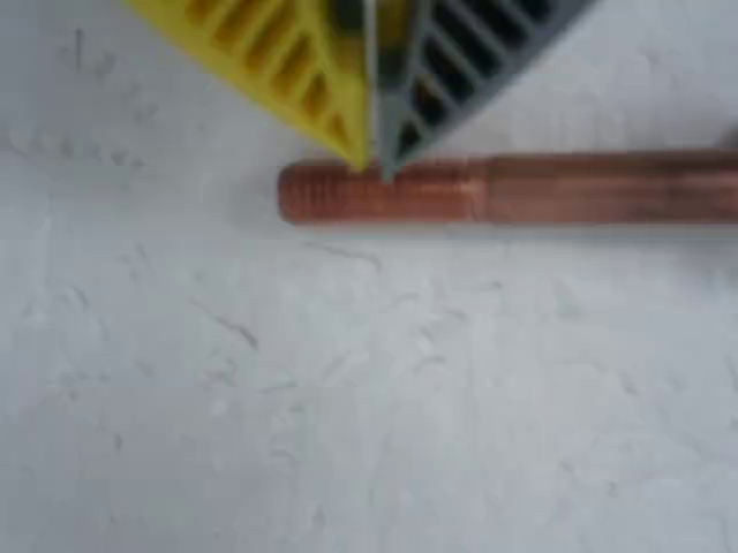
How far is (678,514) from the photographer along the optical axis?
0.149 metres

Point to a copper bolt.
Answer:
[543, 189]

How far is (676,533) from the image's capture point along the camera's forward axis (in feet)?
0.482
